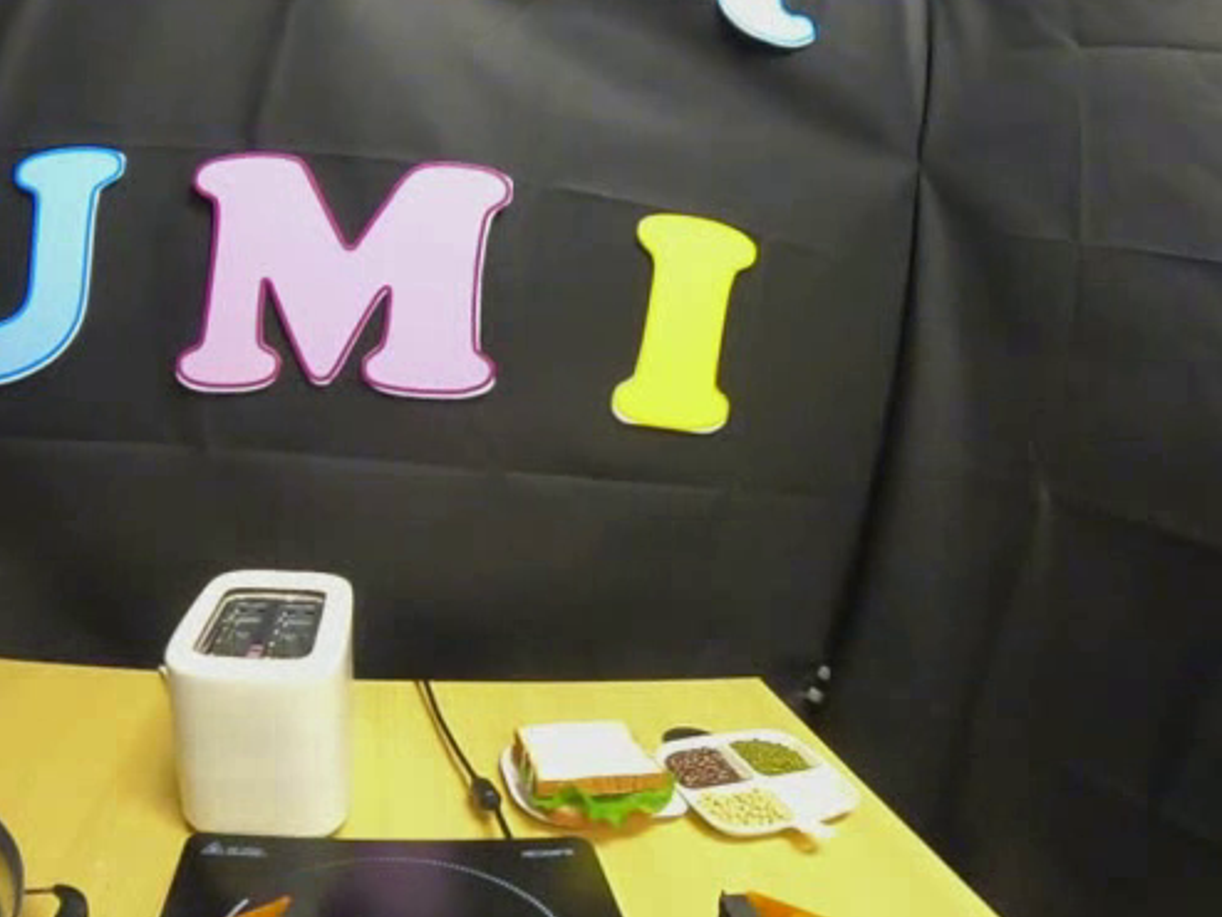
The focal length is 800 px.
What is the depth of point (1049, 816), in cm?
81.5
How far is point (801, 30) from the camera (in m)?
0.866
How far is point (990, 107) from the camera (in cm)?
84.9
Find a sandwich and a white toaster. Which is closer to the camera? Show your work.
Sandwich: pixel (596, 784), depth ≈ 59.4 cm
White toaster: pixel (254, 667), depth ≈ 51.6 cm
Compare the depths: 51.6 < 59.4
Closer: white toaster
